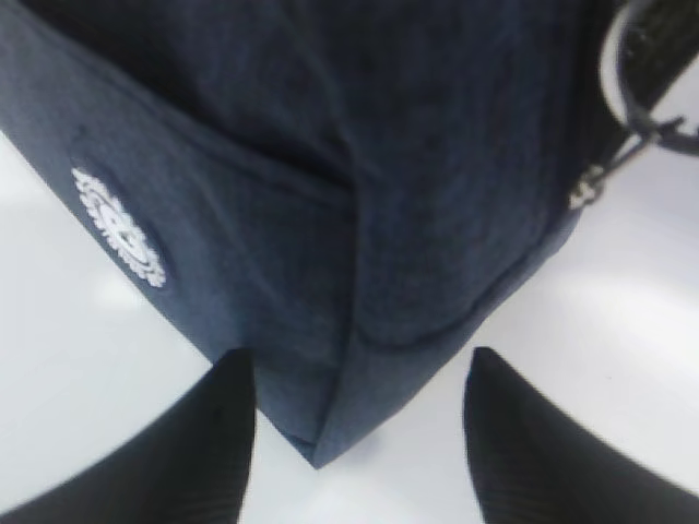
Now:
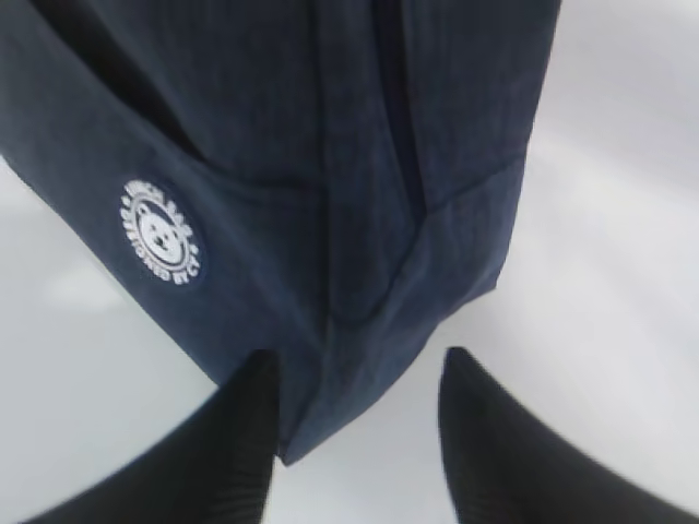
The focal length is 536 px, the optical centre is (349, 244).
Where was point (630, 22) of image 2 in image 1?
out of view
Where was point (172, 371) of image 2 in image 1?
[187, 371]
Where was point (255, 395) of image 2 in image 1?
on the gripper
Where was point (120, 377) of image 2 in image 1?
[132, 386]
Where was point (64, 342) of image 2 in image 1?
[64, 355]
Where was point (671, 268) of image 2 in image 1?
out of view
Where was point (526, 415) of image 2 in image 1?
on the gripper
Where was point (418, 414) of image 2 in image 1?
hidden
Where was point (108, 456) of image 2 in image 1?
hidden
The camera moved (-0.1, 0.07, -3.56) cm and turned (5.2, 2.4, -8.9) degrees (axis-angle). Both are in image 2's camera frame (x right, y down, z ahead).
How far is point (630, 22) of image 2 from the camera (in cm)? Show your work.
In image 1: out of view, so can't triangulate
Depth ≈ 32.9 cm
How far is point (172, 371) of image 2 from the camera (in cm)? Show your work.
In image 1: (187, 371)
Lens distortion: small
With the camera's turn undone = (187, 371) rotated by (-5.2, -2.4, 8.9) degrees = (136, 396)
Parallax in x = 136 − 172 = -36 px
Pixels from centre = 136 − 349 = -213 px
Depth = (focal length × move right − pixels from centre × move ahead) ÷ parallax = (536 × (-0.1) − (-213) × (-3.56)) ÷ (-36) = (-53.6 − 758.28) ÷ (-36) = -811.88 ÷ (-36) = 22.6 cm
